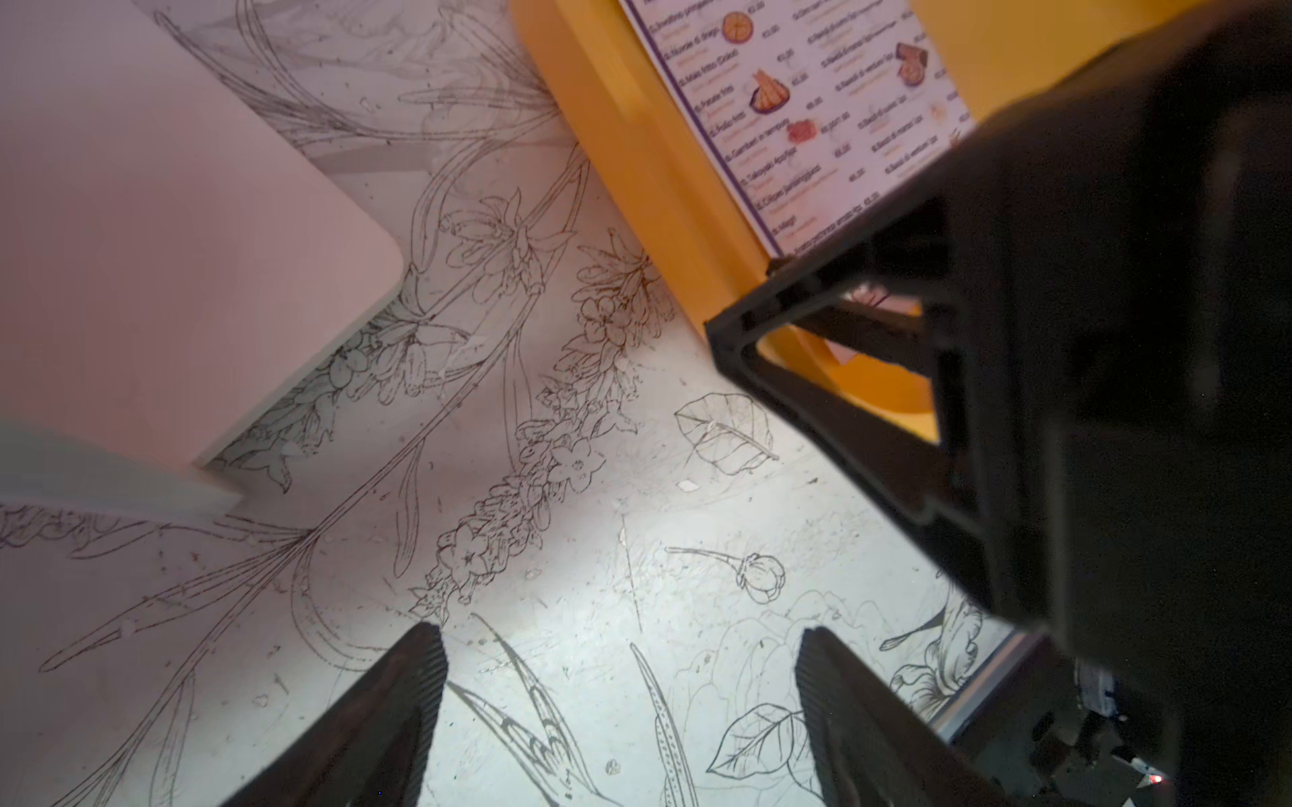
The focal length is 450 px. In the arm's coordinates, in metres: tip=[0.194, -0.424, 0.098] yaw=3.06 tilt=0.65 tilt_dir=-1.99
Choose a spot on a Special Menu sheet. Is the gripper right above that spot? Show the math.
Special Menu sheet: at (814, 91)
Where the gripper would land: (574, 563)
Offset right in the image ≈ 0.111 m
Offset up in the image ≈ 0.202 m
Image right, in the arm's axes = (cos(yaw), sin(yaw)) = (cos(3.06), sin(3.06)) = (-0.997, 0.082)
Image up, in the arm's axes = (-sin(yaw), cos(yaw)) = (-0.082, -0.997)
Move = offset right × image right + offset up × image up = 0.111 × (-0.997, 0.082) + 0.202 × (-0.082, -0.997) = (-0.127, -0.192) m
Goal = tip + move = (0.194, -0.424) + (-0.127, -0.192) = (0.067, -0.616) m
Length of the move = √((-0.127)² + (-0.192)²) = 0.230 m
Lined up (within 0.02 m)? 0.230 ≥ 0.02, so no
